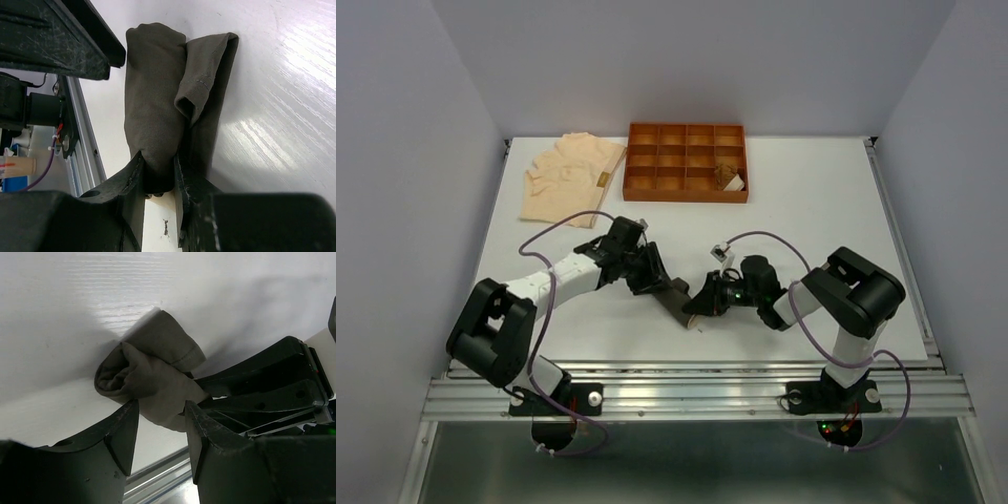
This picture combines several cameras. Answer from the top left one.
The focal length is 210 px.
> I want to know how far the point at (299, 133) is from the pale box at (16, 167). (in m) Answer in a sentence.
A straight line from the point at (299, 133) to the pale box at (16, 167) would be 0.760m long.
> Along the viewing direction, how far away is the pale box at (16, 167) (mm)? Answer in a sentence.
Seen from the camera, the pale box at (16, 167) lies at a depth of 628mm.
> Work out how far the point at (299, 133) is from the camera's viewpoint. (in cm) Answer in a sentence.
The distance from the camera to the point at (299, 133) is 9.5cm.
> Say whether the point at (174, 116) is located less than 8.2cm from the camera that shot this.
No.
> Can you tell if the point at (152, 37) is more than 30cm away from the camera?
No.
